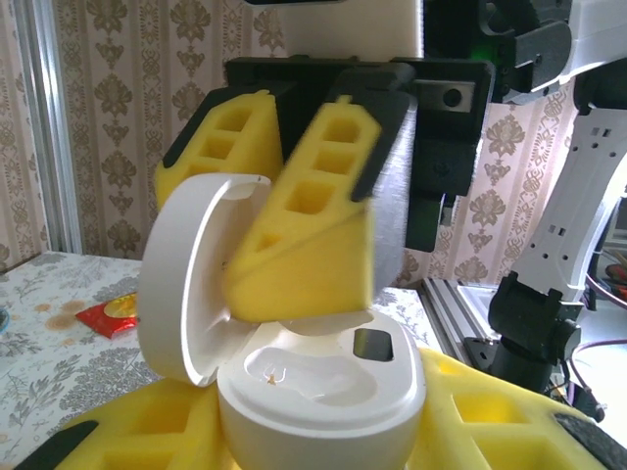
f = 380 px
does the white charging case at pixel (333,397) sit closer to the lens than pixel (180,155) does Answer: Yes
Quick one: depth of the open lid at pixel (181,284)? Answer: ~59 millimetres
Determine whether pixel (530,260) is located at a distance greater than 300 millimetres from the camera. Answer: Yes
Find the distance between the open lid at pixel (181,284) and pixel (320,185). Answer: ~43 millimetres
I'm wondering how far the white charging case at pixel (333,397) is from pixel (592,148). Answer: ~431 millimetres
